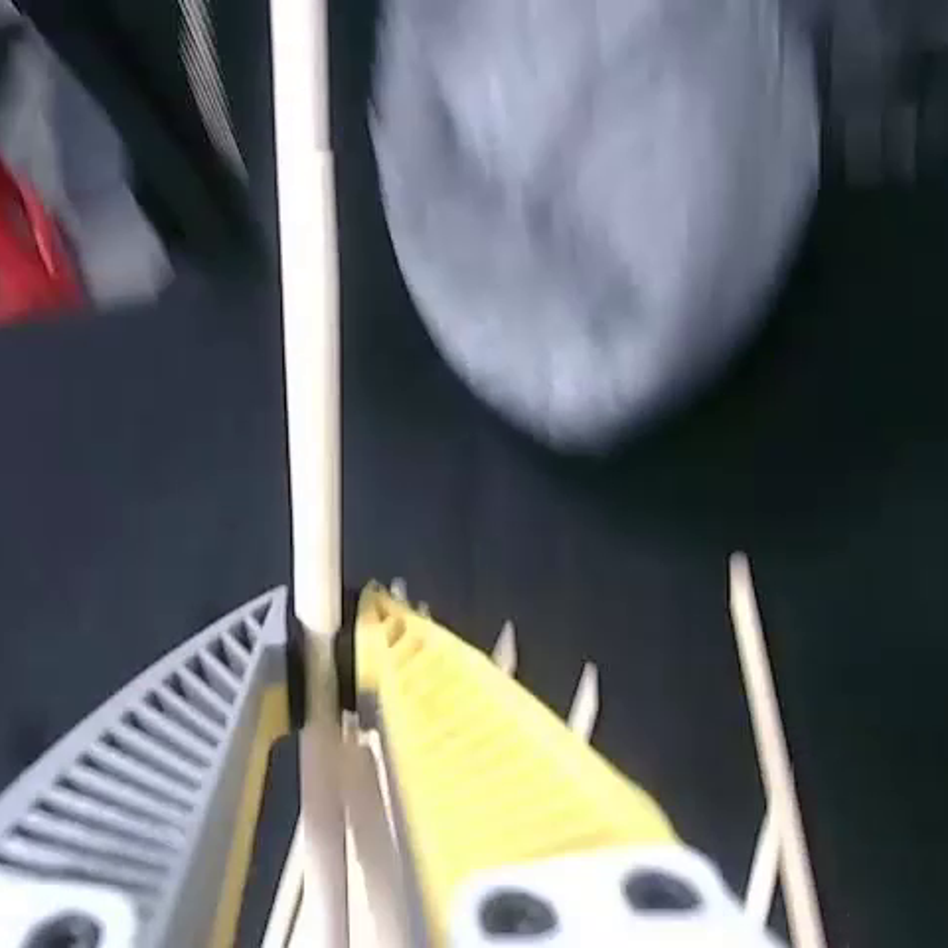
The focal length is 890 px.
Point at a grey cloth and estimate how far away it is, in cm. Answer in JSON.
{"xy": [591, 220], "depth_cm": 26.9}
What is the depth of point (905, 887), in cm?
23.9
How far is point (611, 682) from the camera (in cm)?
28.7
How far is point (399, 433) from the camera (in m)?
0.36
